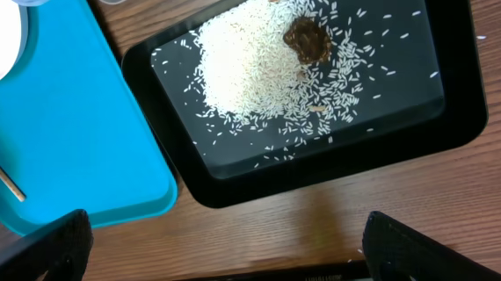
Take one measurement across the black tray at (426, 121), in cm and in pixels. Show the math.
True size ≈ 28.4 cm
Edge pixels: (146, 115), (472, 31)
Apparent size = √((472 − 146)² + (115 − 31)²) = 337 px
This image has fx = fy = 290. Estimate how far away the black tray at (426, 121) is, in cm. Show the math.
Depth = focal length × true size ÷ apparent size = 290 × 28.4 ÷ 337 = 24.4 cm
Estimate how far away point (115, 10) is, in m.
0.279
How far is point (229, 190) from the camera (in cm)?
32.7
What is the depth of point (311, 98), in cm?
27.8
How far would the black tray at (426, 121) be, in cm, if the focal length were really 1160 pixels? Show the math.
Depth = focal length × true size ÷ apparent size = 1160 × 28.4 ÷ 337 = 97.8 cm
